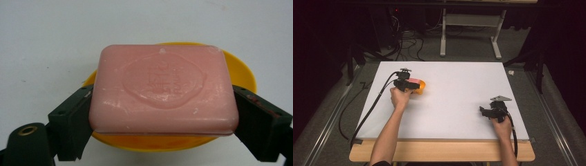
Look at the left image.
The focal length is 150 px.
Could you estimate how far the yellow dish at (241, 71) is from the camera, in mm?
117

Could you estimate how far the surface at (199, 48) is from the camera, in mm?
88

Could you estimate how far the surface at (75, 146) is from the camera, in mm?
66

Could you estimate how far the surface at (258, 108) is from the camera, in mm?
68

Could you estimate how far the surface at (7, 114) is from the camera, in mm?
146

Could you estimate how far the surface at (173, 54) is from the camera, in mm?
84

